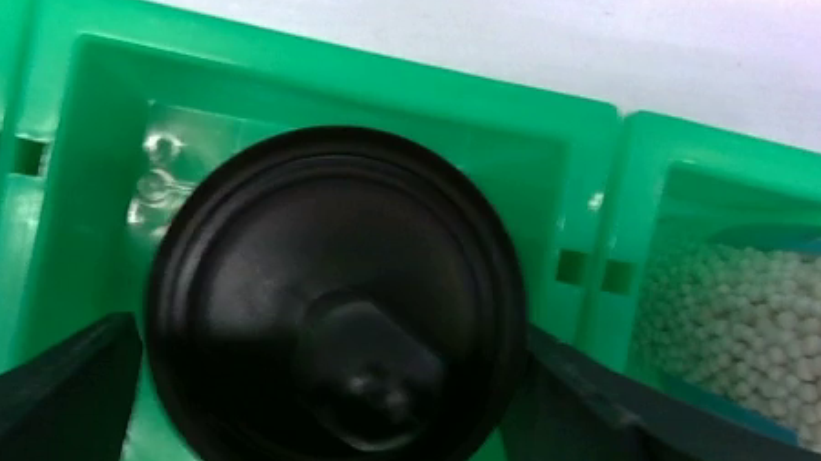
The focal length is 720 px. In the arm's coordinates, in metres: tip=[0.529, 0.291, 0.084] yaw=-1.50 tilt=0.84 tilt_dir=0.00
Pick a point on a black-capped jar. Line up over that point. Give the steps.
Black-capped jar: pixel (283, 254)
Where the gripper would land: (311, 330)
Error right in the picture ≈ -0.006 m
Error up in the picture ≈ 0.018 m
Picture right, in the arm's axes = (cos(yaw), sin(yaw)) = (cos(-1.50), sin(-1.50)) = (0.071, -0.997)
Picture up, in the arm's axes = (-sin(yaw), cos(yaw)) = (0.997, 0.071)
Move = error right * picture right + error up * picture up = -0.006 * (0.071, -0.997) + 0.018 * (0.997, 0.071) = (0.018, 0.007) m
New position = tip + move = (0.529, 0.291) + (0.018, 0.007) = (0.547, 0.298) m
Length of the move = sqrt(0.018^2 + 0.007^2) = 0.019 m
Already lined up (within 0.02 m)? 0.019 < 0.02, so yes
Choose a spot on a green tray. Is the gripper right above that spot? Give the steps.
Green tray: pixel (83, 35)
Where the gripper would land: (311, 330)
Error right in the picture ≈ -0.044 m
Error up in the picture ≈ 0.059 m
Picture right, in the arm's axes = (cos(yaw), sin(yaw)) = (cos(-1.50), sin(-1.50)) = (0.071, -0.997)
Picture up, in the arm's axes = (-sin(yaw), cos(yaw)) = (0.997, 0.071)
Move = error right * picture right + error up * picture up = -0.044 * (0.071, -0.997) + 0.059 * (0.997, 0.071) = (0.056, 0.048) m
New position = tip + move = (0.529, 0.291) + (0.056, 0.048) = (0.585, 0.339) m
Length of the move = sqrt(0.056^2 + 0.048^2) = 0.074 m
Lined up (within 0.02 m)? 0.074 >= 0.02, so no
